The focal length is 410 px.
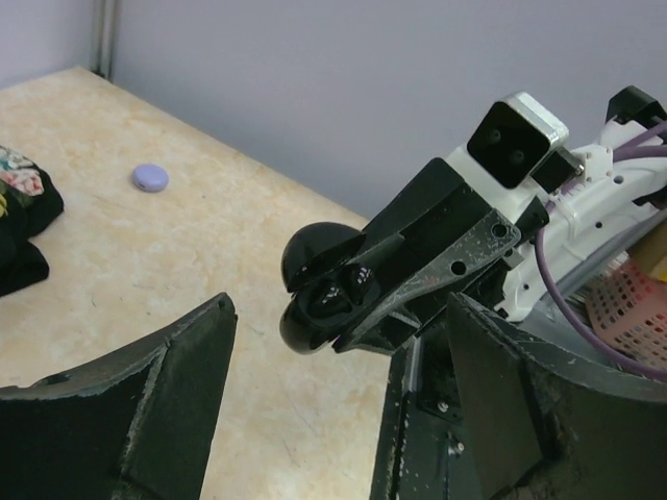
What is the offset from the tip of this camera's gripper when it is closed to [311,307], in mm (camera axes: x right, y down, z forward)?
(-11, 2, -1)

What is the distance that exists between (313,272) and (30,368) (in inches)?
14.46

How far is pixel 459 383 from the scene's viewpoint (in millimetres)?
133

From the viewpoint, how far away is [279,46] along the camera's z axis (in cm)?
70.0

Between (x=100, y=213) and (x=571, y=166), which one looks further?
(x=100, y=213)

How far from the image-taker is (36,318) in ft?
1.33

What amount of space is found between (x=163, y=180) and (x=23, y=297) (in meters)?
0.25

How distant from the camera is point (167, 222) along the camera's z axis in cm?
57.1

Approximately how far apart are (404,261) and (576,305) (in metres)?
0.87

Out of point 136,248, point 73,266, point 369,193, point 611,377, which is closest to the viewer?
point 611,377

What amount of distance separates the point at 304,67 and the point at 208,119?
0.752 ft

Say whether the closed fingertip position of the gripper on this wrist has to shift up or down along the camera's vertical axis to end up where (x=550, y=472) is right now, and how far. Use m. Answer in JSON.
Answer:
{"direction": "down", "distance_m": 0.022}

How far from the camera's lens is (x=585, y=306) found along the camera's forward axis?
3.009 ft

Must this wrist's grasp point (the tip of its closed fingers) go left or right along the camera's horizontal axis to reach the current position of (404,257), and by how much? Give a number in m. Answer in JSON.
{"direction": "right", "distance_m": 0.033}

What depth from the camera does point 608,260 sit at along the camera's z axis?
0.75 m

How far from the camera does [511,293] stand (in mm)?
465

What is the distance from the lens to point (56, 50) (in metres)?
0.69

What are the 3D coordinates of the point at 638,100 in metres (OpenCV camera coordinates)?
(0.260, -0.130, 0.349)

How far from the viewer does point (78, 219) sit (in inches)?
20.03

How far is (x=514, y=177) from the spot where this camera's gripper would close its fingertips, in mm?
147

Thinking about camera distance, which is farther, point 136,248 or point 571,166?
point 136,248

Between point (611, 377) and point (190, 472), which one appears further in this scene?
point (190, 472)

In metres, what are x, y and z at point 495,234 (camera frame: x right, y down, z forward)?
(0.084, -0.008, 0.219)

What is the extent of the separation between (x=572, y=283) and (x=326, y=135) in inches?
22.47

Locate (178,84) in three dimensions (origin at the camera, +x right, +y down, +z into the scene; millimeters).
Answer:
(-309, -320, 781)

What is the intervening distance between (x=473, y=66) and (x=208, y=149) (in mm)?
473

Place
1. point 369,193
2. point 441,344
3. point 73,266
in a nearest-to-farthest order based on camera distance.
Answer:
point 73,266 < point 441,344 < point 369,193
